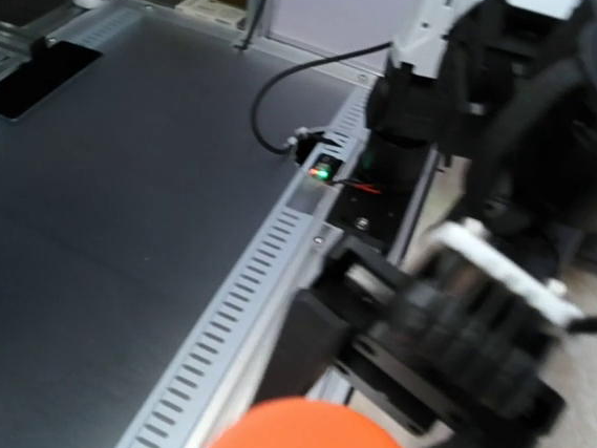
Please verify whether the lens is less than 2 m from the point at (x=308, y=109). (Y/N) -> Y.
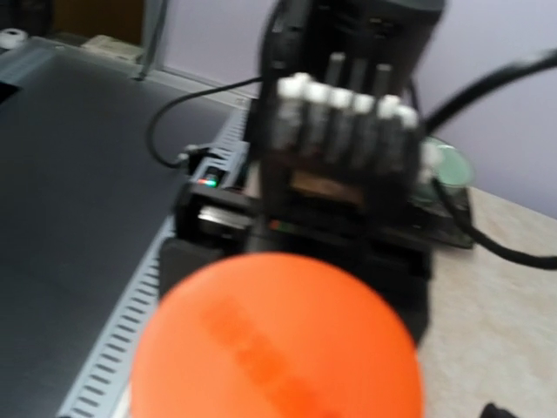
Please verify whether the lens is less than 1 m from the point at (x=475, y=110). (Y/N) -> Y.
